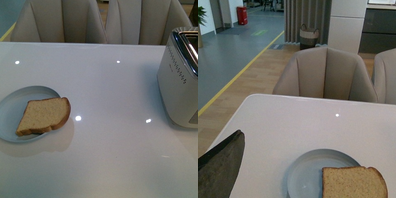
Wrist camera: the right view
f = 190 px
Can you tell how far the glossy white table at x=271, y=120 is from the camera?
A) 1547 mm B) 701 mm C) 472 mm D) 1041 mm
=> B) 701 mm
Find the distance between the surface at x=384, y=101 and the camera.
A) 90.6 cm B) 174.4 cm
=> A) 90.6 cm
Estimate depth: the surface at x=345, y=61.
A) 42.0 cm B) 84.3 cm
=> B) 84.3 cm
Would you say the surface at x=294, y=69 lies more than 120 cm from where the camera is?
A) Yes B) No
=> B) No
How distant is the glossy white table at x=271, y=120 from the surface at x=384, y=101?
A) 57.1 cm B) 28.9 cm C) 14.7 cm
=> A) 57.1 cm
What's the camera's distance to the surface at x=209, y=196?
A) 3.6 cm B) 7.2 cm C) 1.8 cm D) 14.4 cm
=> B) 7.2 cm
